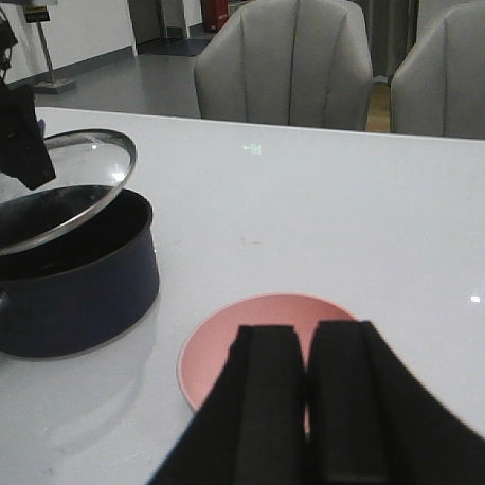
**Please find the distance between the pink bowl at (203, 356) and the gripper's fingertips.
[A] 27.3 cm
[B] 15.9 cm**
[A]

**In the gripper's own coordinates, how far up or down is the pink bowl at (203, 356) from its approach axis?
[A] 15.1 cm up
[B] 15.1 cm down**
[B]

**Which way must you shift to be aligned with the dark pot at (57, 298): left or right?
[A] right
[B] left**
[B]

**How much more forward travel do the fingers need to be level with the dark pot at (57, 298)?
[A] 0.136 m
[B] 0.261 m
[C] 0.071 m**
[B]

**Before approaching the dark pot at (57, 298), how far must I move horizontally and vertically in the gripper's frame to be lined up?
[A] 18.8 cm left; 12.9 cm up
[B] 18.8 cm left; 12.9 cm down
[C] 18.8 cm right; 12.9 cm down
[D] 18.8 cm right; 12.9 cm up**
[B]

